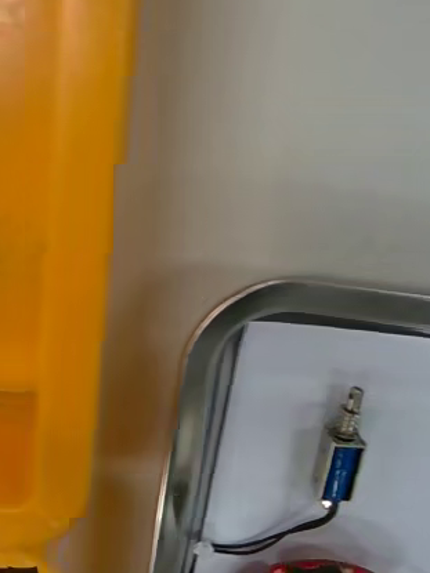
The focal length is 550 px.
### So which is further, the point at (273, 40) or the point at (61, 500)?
the point at (273, 40)

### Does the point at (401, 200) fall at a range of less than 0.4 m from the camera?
yes

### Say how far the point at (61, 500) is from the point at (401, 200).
0.162 m

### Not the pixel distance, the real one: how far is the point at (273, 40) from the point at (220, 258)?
0.078 m

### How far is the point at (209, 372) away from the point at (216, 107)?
0.094 m

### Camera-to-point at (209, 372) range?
0.192 m

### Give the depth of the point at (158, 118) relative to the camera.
0.196 m

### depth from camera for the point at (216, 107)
0.197 m

